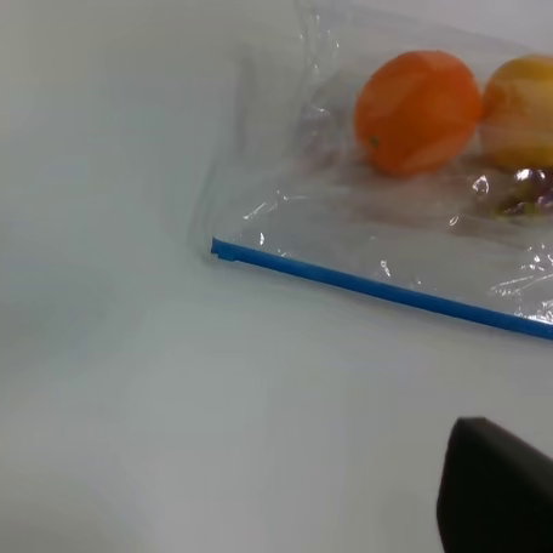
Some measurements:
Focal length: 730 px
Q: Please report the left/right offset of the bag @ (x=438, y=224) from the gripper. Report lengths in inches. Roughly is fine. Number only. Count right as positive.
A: 7
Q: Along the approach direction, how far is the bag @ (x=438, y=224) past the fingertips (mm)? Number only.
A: 345
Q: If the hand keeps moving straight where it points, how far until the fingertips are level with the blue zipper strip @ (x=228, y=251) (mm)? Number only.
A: 329
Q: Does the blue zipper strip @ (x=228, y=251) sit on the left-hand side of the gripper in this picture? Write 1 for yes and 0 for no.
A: 0
